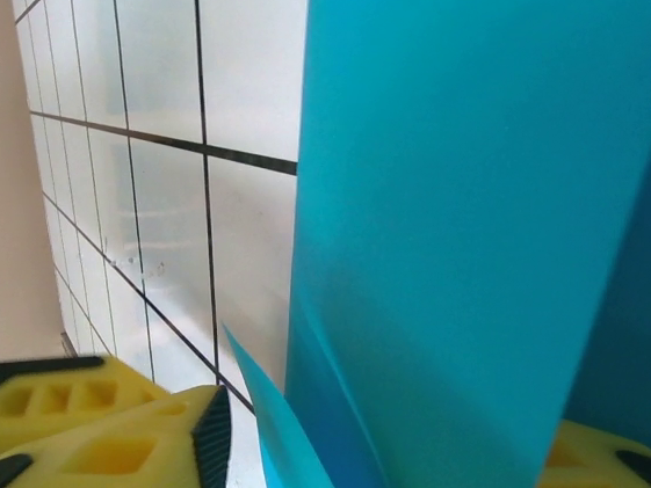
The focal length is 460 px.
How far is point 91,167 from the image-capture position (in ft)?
1.100

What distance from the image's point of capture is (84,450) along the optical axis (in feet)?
0.222

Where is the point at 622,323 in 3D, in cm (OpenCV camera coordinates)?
(4.5, 1.2, 7.1)

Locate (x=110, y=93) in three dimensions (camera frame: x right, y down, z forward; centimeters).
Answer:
(-12.7, -8.9, 26.4)

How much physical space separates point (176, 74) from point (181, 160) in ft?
0.116

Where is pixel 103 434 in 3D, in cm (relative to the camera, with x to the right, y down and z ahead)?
(-3.4, 2.9, 6.9)

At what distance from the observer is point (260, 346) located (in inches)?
6.65

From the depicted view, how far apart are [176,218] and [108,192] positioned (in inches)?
4.94

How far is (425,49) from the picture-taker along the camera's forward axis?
85mm

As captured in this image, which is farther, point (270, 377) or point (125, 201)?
point (125, 201)

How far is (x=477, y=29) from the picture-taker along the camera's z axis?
7.6 cm

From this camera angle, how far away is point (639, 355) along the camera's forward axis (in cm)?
7.0

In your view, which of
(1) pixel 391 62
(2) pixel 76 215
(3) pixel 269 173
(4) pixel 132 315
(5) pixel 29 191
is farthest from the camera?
(5) pixel 29 191

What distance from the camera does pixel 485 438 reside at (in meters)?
0.070

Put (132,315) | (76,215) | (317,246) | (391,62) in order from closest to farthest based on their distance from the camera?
(391,62)
(317,246)
(132,315)
(76,215)

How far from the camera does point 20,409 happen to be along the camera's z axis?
0.425 feet

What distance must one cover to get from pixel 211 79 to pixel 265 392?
11.1 cm

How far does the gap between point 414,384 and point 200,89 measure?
133mm

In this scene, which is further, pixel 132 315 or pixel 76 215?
pixel 76 215

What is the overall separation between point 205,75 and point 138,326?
0.200m

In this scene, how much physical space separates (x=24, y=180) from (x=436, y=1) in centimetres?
66.1

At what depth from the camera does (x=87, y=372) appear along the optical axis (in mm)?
137

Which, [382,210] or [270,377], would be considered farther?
[270,377]
